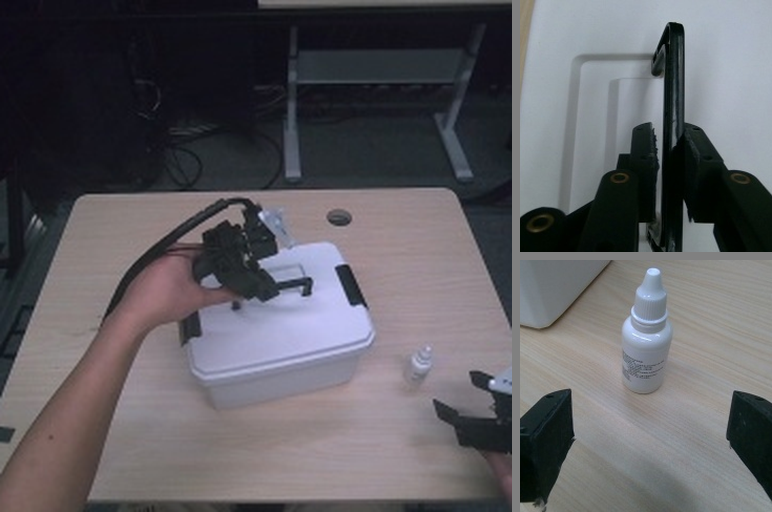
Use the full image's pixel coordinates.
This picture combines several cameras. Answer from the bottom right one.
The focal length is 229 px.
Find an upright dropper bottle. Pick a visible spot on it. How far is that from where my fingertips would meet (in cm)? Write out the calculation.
Where the fingertips would meet: pixel (645, 399), depth ≈ 11.2 cm
Upright dropper bottle: pixel (646, 339), depth ≈ 13.1 cm
Forward = object depth − fingertip depth = 13.1 − 11.2 = 1.9 cm
Right of the fingertips ≈ 0.2 cm
Down from the fingertips ≈ -3.3 cm
Straight-line distance = √(forward² + right² + down²) = √(1.9² + 0.2² + (-3.3)²) = 3.8 cm
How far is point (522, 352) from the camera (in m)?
0.193
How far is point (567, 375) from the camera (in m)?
0.180
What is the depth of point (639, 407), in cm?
16.5
